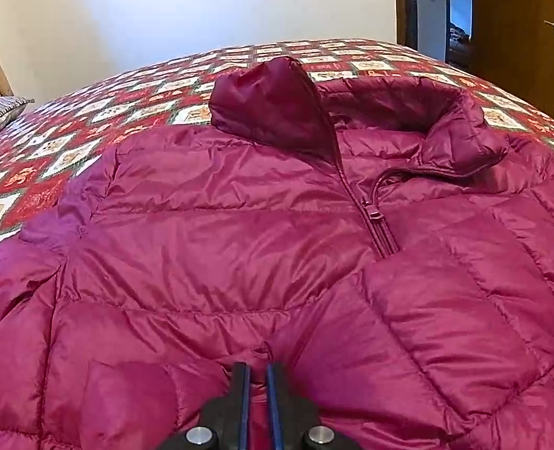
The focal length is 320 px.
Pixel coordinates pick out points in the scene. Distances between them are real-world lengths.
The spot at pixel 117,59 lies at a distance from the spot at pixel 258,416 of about 225.0 cm.
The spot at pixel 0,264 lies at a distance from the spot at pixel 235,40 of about 206.0 cm.
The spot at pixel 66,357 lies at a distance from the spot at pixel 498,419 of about 15.9 cm.
